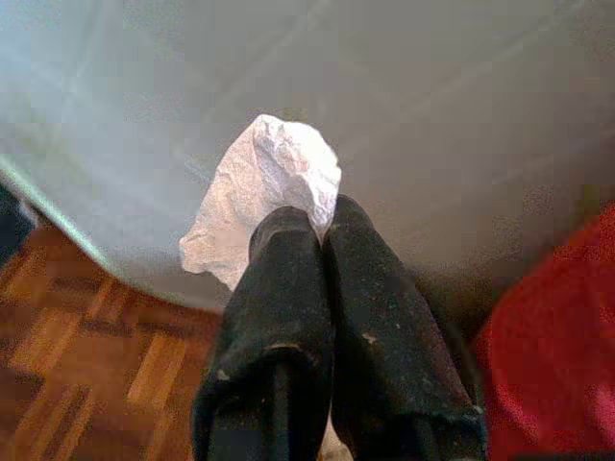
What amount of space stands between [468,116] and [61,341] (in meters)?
0.902

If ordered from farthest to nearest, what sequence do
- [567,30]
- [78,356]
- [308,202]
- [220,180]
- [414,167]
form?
1. [78,356]
2. [414,167]
3. [567,30]
4. [220,180]
5. [308,202]

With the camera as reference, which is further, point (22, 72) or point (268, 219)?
point (22, 72)

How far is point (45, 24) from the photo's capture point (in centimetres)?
30.4

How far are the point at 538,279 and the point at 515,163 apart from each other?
93 mm

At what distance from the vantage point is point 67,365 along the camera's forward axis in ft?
2.640

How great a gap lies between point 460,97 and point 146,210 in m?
0.417

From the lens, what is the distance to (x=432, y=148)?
0.316 m

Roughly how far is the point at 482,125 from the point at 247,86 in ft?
0.597

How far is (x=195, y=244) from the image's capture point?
0.129 meters

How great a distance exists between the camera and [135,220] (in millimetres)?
558

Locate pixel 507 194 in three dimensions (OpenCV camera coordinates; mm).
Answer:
(178, -30, 338)

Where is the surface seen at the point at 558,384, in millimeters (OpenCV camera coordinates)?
(192, 118, 291)

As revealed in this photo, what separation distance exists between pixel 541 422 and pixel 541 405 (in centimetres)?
1.4

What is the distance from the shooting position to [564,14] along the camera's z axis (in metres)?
0.215

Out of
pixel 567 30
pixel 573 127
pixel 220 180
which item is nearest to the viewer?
pixel 220 180

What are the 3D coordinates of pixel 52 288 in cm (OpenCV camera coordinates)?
(-58.3, 14.0, 90.1)

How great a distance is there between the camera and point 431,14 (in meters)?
0.230

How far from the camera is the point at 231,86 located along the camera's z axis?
1.018ft

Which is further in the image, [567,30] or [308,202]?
[567,30]

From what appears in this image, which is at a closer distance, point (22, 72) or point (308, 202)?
point (308, 202)

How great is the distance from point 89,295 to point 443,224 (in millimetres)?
808

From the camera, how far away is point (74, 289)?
2.929 ft
